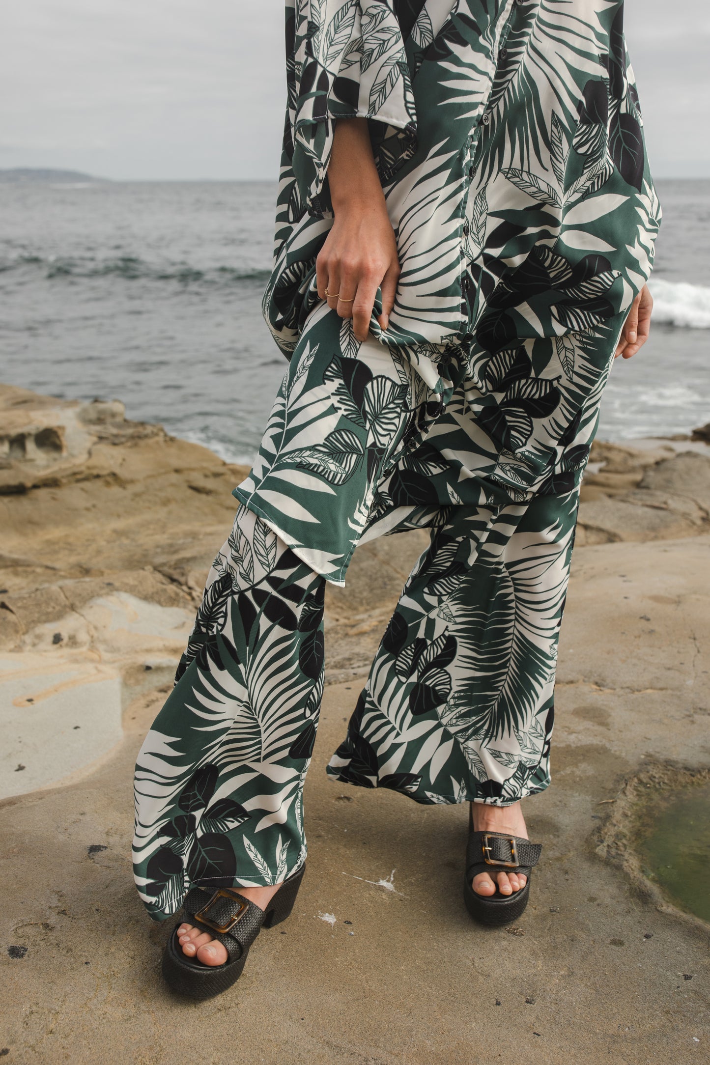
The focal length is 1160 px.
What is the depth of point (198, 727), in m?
1.357
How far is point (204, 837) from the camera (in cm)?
141.7
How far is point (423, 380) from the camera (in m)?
1.376
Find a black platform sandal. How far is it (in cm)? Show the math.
Position in the image: (224, 929)
Edge pixels: (168, 985), (304, 866)
Size in the image = √((304 − 168)² + (985 − 866)²) = 181 px
Real size ≈ 22.2 cm
Distance from the camera = focal length × real size / size in the image = 1160 × 22.2 / 181 = 142.3 cm
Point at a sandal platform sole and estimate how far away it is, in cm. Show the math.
Position in the image: (226, 972)
Edge pixels: (171, 990), (304, 869)
Size in the image = √((304 − 171)² + (990 − 869)²) = 180 px
Real size ≈ 21.5 cm
Distance from the camera = focal length × real size / size in the image = 1160 × 21.5 / 180 = 138.6 cm
